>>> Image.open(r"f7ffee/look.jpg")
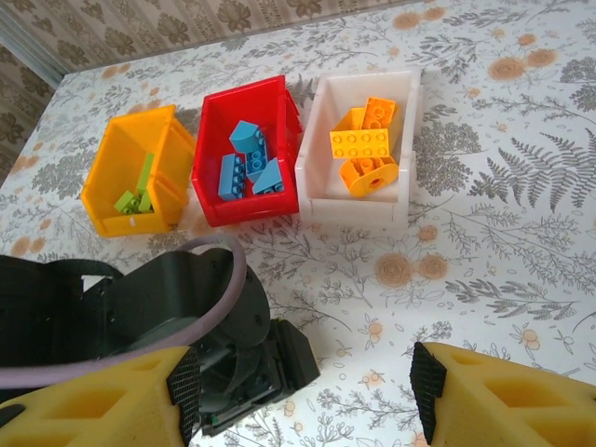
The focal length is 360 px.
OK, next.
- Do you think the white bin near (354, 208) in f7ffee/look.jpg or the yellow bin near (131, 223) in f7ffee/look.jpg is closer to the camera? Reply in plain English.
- Depth-wise, of the white bin near (354, 208) in f7ffee/look.jpg and the yellow bin near (131, 223) in f7ffee/look.jpg, the nearer is the white bin.
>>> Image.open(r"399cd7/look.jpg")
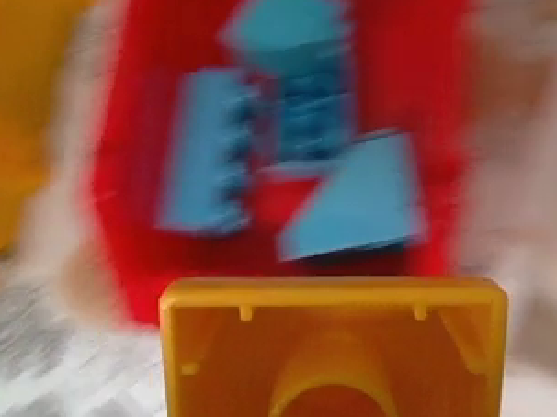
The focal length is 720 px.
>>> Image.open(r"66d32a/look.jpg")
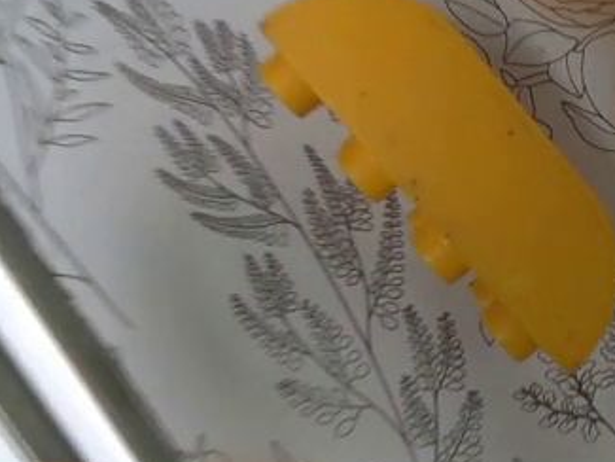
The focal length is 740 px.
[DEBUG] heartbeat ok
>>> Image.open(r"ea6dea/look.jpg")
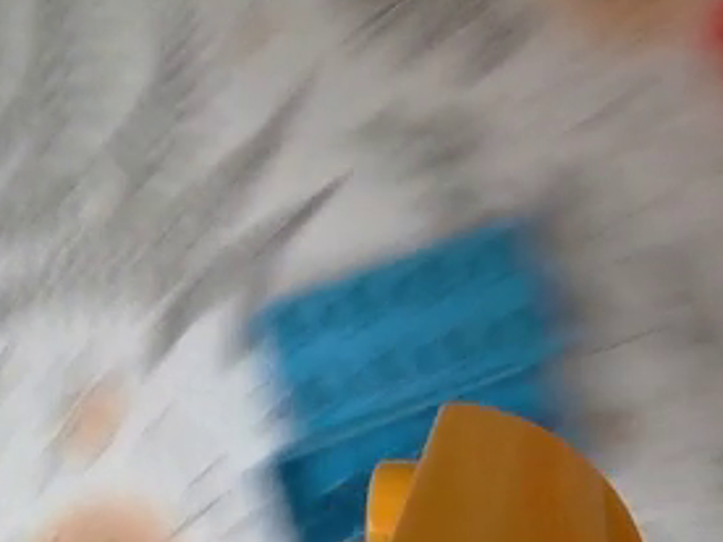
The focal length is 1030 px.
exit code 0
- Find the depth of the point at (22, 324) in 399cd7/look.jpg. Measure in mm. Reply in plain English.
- The distance between the camera and the point at (22, 324) in 399cd7/look.jpg comes out to 319 millimeters.
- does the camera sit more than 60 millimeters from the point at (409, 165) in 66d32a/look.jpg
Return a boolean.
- true
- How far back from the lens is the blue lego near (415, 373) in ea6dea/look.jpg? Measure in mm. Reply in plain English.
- The camera sees the blue lego near (415, 373) in ea6dea/look.jpg at a depth of 218 millimeters.
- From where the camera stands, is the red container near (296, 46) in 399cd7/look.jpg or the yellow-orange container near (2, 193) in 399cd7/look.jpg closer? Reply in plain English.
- Checking the red container near (296, 46) in 399cd7/look.jpg against the yellow-orange container near (2, 193) in 399cd7/look.jpg, the one with less depth is the red container.
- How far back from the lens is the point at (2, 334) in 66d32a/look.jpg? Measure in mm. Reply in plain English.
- The depth of the point at (2, 334) in 66d32a/look.jpg is 140 millimeters.
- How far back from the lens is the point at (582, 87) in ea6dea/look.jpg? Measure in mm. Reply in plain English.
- The camera sees the point at (582, 87) in ea6dea/look.jpg at a depth of 246 millimeters.
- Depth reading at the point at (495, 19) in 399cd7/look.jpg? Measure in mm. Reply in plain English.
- The distance between the camera and the point at (495, 19) in 399cd7/look.jpg comes out to 301 millimeters.
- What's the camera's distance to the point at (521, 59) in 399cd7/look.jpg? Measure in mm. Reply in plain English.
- The z-distance from the camera to the point at (521, 59) in 399cd7/look.jpg is 295 millimeters.
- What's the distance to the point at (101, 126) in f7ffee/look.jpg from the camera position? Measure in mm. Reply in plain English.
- The distance from the camera to the point at (101, 126) in f7ffee/look.jpg is 692 millimeters.
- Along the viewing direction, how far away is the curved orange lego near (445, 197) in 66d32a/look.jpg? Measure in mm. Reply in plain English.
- The depth at the curved orange lego near (445, 197) in 66d32a/look.jpg is 97 millimeters.
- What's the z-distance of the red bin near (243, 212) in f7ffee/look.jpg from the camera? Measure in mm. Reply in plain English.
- The distance between the camera and the red bin near (243, 212) in f7ffee/look.jpg comes out to 445 millimeters.
